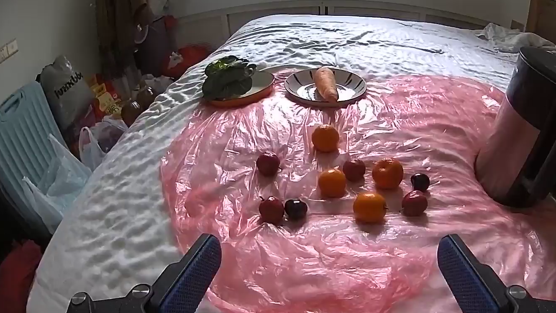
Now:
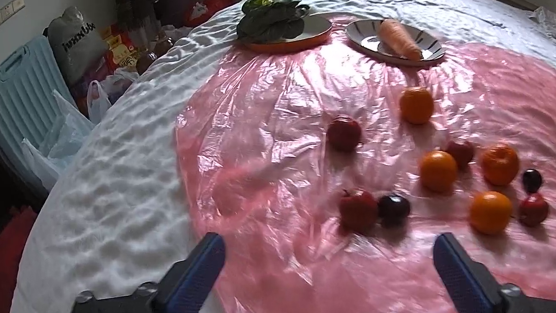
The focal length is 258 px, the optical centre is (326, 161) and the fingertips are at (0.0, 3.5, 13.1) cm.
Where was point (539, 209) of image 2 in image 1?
[415, 202]
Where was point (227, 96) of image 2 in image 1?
[194, 143]
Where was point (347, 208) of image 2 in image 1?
[262, 208]
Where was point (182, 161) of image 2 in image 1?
[165, 187]
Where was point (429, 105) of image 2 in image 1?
[334, 137]
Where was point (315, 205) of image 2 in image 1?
[244, 208]
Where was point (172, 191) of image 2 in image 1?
[160, 206]
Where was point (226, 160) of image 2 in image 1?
[193, 185]
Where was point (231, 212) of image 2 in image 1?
[195, 214]
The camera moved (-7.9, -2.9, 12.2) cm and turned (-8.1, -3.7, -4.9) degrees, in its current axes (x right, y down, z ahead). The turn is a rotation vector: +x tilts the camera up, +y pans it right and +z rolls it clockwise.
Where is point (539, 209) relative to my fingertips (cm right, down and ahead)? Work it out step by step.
In image 1: (415, 202)
Lens distortion: too large to triangulate
Estimated depth ≈ 18.5 cm
Right of the camera ≈ 20.8 cm
Down from the camera ≈ 4.7 cm
From the fingertips = (right, down, depth) − fingertips = (20.8, 4.7, 18.5) − (0.0, 3.5, 13.1) = (20.8, 1.2, 5.4) cm
Between the fingers? no
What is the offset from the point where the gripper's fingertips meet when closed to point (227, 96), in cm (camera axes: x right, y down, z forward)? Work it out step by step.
In image 1: (194, 143)
Lens distortion: too large to triangulate
Estimated depth ≈ 28.7 cm
Right of the camera ≈ -11.9 cm
Down from the camera ≈ -7.9 cm
From the fingertips = (right, down, depth) − fingertips = (-11.9, -7.9, 28.7) − (0.0, 3.5, 13.1) = (-11.9, -11.4, 15.6) cm
Between the fingers? no
